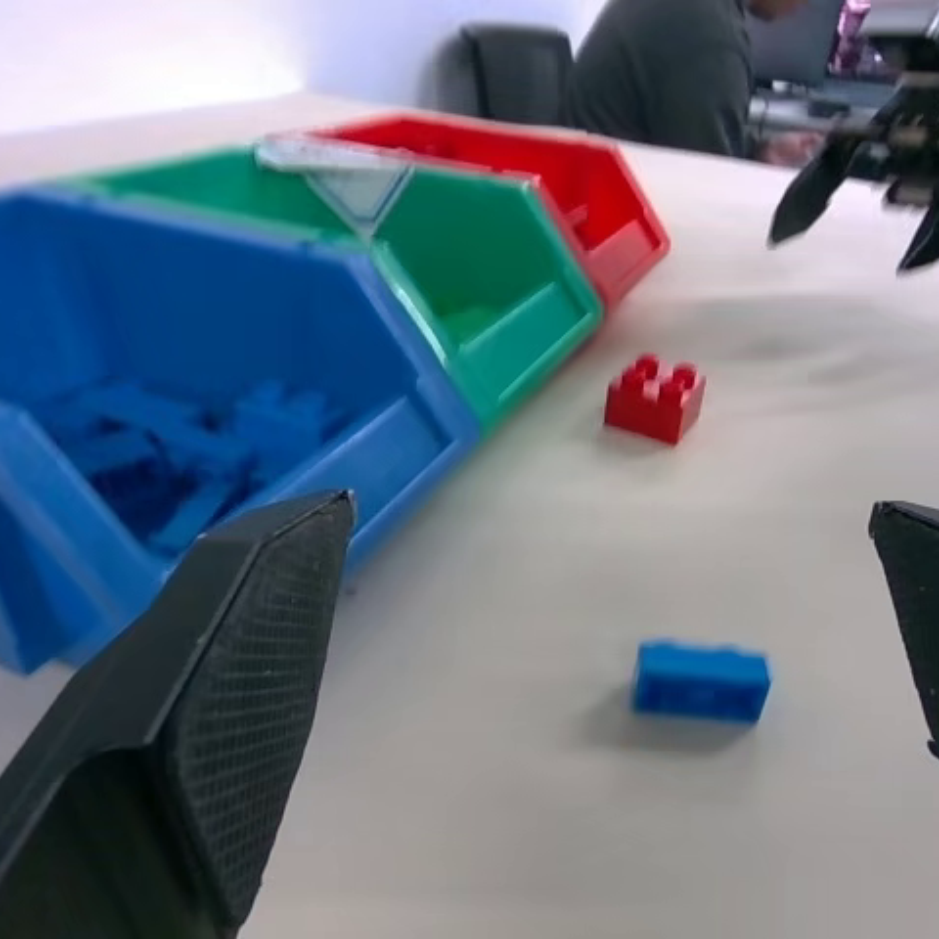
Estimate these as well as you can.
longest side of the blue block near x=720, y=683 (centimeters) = 3
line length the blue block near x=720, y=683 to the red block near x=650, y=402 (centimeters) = 14
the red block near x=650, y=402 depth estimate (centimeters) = 31
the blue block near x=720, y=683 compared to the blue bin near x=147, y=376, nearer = blue block
